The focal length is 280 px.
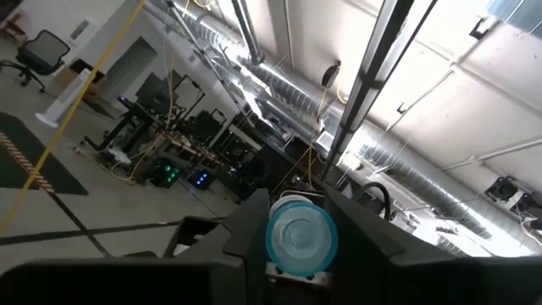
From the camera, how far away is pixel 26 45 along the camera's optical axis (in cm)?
409.9

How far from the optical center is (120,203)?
3.26 m

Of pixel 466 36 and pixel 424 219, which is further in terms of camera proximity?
pixel 424 219

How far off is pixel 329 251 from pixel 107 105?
21.737 ft

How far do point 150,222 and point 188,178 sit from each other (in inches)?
98.35

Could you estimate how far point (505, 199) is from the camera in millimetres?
3220

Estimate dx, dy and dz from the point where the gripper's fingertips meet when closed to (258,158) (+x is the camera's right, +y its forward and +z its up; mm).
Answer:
(-313, 5705, -45)

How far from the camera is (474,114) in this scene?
8.931 ft

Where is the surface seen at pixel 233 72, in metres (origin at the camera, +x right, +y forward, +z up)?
(-0.784, 5.410, 1.629)

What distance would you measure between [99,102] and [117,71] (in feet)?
2.54

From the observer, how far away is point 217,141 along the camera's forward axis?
5.91 metres

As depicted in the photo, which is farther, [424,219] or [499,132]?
[424,219]

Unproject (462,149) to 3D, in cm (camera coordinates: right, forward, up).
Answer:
(228.9, 327.6, 6.6)

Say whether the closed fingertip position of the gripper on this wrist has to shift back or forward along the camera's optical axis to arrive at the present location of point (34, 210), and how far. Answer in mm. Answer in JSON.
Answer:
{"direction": "forward", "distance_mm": 2047}

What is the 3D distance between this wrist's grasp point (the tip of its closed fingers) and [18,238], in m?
2.51

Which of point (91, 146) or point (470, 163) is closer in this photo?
point (470, 163)

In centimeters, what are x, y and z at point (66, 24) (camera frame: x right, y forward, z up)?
(-390.4, 512.4, 245.6)

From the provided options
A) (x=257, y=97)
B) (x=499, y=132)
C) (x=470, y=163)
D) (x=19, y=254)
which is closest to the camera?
(x=19, y=254)

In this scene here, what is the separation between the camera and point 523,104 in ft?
7.52

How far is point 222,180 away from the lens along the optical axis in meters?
6.06

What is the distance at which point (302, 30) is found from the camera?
3428mm

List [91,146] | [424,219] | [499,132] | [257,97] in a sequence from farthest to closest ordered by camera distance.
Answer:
1. [257,97]
2. [424,219]
3. [91,146]
4. [499,132]

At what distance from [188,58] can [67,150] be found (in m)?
3.23

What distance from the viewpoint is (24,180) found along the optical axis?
2380mm

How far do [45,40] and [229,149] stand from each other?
11.584 ft

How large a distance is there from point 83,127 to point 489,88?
539.4 centimetres

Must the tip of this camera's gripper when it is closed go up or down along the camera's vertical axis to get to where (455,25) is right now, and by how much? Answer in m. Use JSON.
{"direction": "up", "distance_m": 1.035}
